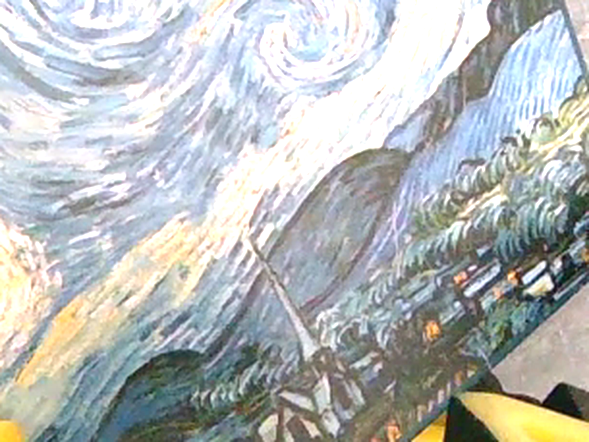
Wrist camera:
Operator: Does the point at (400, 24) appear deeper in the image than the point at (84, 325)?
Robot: Yes
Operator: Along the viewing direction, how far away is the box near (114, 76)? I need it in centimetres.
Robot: 9.5 centimetres
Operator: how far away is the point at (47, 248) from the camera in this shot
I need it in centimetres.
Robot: 9.3 centimetres
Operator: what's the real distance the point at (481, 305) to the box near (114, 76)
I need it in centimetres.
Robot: 7.4 centimetres
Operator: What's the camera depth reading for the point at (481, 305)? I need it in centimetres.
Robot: 13.3 centimetres
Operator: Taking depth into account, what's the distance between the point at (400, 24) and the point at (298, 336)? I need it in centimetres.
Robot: 5.0 centimetres
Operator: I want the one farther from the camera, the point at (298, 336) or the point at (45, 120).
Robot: The point at (298, 336)
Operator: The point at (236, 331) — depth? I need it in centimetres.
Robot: 11.0 centimetres
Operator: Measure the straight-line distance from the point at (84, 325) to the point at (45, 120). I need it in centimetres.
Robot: 2.7 centimetres
